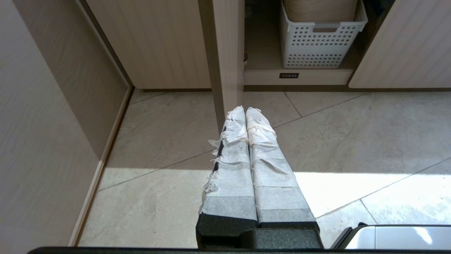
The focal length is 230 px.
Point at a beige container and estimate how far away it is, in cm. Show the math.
Location: (306, 11)
Opposite edges: (285, 11), (354, 11)
Span in pixels = 354 - 285 = 69 px
Real span: about 22.8 cm
Distance = focal length * real span / span in pixels = 230 * 22.8 / 69 = 76.0 cm
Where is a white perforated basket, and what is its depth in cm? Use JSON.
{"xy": [314, 49], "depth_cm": 81.4}
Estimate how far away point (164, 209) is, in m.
0.701
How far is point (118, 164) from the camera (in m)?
0.792
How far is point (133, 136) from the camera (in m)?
0.853
